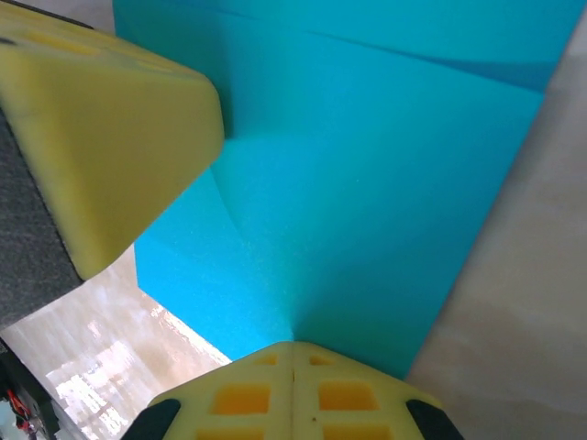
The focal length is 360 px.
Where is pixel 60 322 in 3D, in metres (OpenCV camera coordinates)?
(-0.139, 0.059, 0.212)

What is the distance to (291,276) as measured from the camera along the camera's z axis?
0.275 ft

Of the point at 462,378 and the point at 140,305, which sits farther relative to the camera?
the point at 140,305

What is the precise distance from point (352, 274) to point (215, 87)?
49 millimetres

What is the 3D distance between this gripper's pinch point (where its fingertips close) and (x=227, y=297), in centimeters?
2.5

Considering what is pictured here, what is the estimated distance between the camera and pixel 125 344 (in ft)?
0.54

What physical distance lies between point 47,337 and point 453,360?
26.8 cm

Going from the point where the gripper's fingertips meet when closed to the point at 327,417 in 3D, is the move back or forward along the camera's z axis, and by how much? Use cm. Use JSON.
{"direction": "back", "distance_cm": 3.5}

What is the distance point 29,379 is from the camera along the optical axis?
1.058 feet

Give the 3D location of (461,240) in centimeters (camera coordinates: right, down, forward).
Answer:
(2.7, 0.3, 5.8)

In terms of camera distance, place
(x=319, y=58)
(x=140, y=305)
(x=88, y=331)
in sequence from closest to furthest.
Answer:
(x=319, y=58) → (x=140, y=305) → (x=88, y=331)

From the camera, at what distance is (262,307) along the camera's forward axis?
94 mm

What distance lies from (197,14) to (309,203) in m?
0.04

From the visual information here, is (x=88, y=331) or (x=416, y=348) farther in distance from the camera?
(x=88, y=331)

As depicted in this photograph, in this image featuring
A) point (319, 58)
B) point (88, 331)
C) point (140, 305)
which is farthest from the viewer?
point (88, 331)

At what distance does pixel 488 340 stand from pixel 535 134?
3.5 cm

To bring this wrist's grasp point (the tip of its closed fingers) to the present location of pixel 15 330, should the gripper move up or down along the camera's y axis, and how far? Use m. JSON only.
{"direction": "down", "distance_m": 0.052}

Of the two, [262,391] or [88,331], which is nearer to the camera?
[262,391]

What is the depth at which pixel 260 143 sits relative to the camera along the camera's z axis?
7.5 centimetres

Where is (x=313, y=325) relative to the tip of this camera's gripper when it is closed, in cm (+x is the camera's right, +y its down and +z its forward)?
(0.4, -1.1, -0.8)

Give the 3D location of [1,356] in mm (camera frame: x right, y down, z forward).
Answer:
(-272, 123, 332)

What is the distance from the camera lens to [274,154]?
74 millimetres

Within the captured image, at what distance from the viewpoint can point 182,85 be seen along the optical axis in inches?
2.43

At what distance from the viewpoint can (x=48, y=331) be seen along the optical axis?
235 mm

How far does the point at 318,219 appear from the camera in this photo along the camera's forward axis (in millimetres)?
74

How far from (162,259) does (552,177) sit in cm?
10.4
